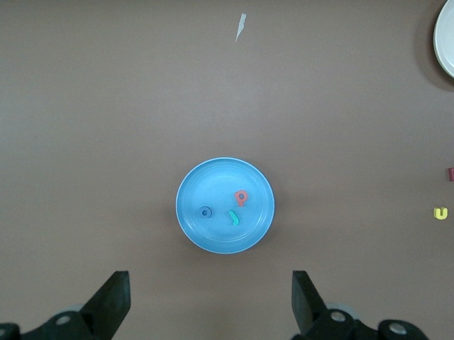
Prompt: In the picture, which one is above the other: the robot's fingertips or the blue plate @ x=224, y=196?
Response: the blue plate @ x=224, y=196

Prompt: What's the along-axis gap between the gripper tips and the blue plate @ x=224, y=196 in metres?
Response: approx. 0.40m

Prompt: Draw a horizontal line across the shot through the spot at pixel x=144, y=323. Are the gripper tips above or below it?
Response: above

